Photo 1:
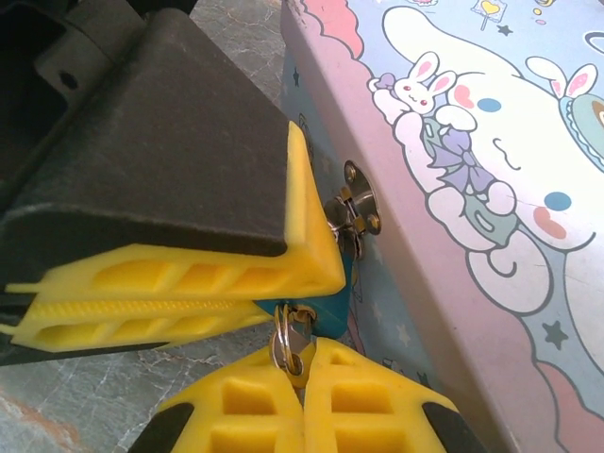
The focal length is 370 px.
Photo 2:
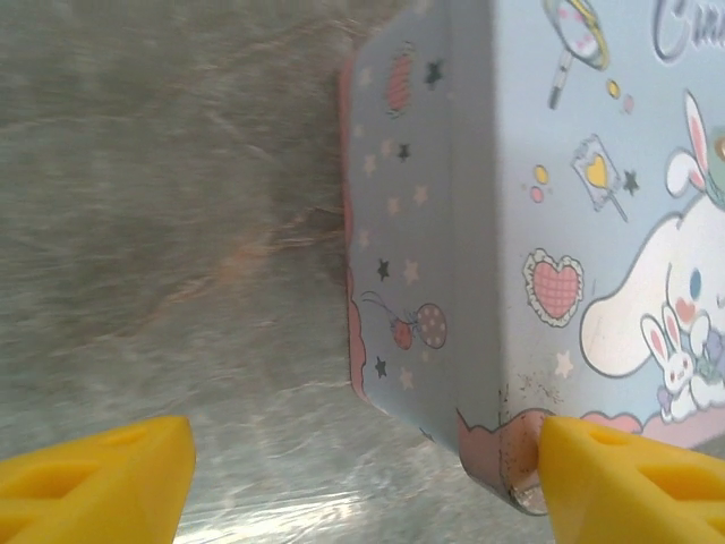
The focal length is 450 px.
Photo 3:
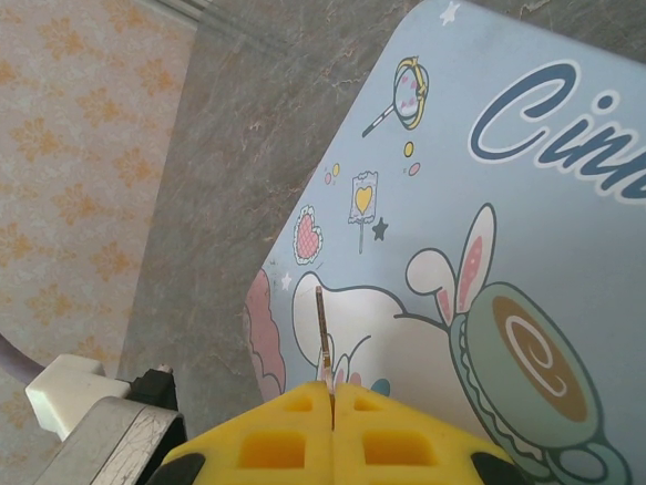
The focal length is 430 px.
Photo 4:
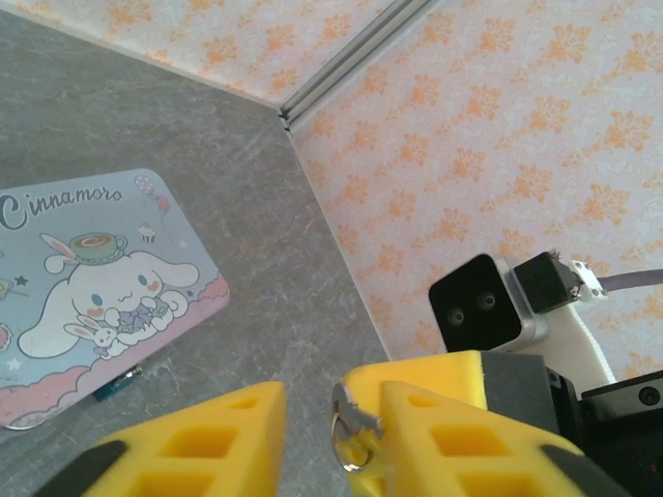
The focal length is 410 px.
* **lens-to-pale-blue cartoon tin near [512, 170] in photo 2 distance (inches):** 3.4
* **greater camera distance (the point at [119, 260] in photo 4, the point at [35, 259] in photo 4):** point at [119, 260] in photo 4
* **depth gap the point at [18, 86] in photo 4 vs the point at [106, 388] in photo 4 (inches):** 2.7
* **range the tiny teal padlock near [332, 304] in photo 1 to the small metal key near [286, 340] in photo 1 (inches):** 0.6
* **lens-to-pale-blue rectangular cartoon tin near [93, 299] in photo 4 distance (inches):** 9.8
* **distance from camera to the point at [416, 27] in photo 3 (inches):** 4.5
